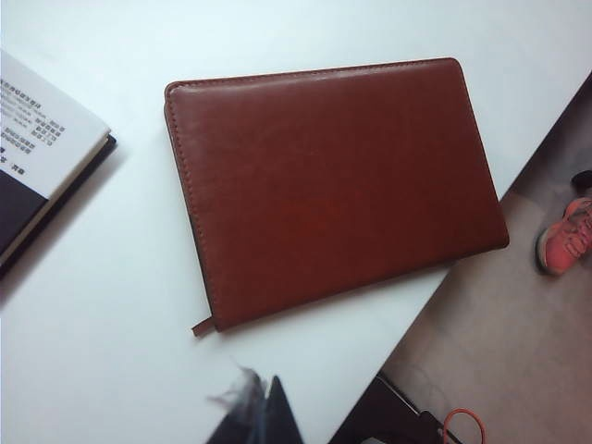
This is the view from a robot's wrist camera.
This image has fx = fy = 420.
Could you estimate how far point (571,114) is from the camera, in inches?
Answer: Approximately 54.8 inches.
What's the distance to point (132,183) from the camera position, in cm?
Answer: It's roughly 25.0 centimetres from the lens.
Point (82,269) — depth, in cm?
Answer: Maybe 23.5 centimetres.
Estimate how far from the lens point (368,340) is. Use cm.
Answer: 28.4 centimetres from the camera.
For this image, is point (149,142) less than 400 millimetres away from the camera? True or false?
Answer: true
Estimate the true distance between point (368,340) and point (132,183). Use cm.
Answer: 18.1 centimetres
